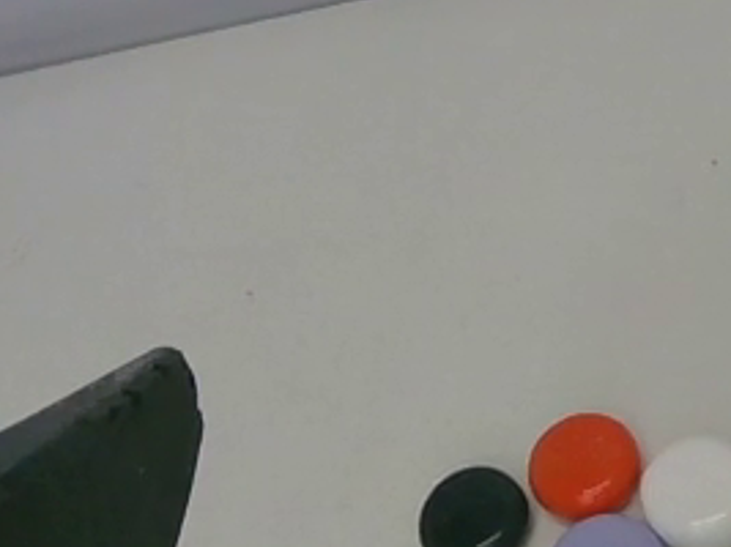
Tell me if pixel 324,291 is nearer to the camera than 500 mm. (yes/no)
No.
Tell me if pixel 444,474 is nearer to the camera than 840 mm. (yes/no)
Yes.
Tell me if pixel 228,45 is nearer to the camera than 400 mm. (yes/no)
No.
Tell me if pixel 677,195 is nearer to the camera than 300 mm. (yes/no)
No.
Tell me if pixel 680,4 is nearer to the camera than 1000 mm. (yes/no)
Yes.
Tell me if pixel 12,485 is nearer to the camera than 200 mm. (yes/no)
Yes.
